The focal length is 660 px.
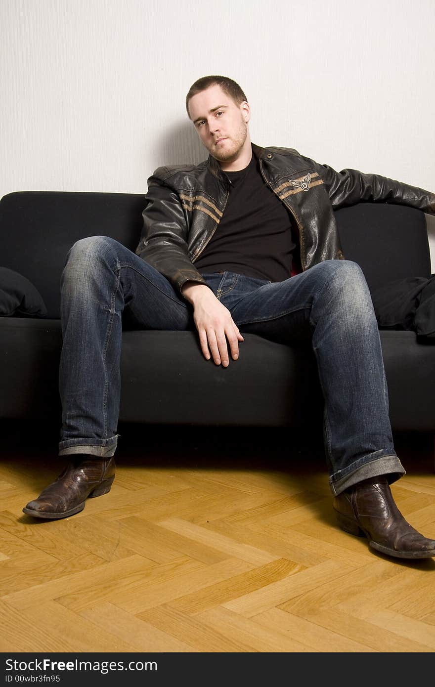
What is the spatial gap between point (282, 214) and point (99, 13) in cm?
118

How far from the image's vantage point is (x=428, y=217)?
2.45 meters

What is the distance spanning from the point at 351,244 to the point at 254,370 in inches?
32.1

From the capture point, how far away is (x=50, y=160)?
2576 mm

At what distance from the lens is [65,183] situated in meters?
2.58

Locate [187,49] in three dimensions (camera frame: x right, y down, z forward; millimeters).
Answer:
(-112, -1082, 2438)

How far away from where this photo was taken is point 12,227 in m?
2.29

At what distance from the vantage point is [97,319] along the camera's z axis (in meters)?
1.41

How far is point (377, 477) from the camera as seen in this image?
1.23 metres

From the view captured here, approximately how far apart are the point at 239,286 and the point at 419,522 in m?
0.74

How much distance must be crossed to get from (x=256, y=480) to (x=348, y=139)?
4.50 ft

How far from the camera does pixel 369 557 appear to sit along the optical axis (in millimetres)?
1177

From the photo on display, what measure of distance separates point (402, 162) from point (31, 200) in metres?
1.33

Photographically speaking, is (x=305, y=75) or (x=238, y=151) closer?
(x=238, y=151)

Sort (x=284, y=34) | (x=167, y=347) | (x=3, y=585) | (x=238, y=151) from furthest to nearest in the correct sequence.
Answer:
(x=284, y=34) → (x=238, y=151) → (x=167, y=347) → (x=3, y=585)

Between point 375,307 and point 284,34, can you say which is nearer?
point 375,307

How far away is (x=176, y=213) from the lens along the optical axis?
1957mm

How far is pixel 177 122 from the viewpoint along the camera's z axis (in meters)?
2.47

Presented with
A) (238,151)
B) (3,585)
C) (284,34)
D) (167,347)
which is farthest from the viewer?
(284,34)

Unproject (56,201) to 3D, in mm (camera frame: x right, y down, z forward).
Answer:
(-561, -494, 2305)

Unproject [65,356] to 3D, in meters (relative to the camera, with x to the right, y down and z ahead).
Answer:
(-0.32, 0.03, 1.40)

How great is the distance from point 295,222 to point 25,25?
143cm

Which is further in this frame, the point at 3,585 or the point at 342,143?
the point at 342,143
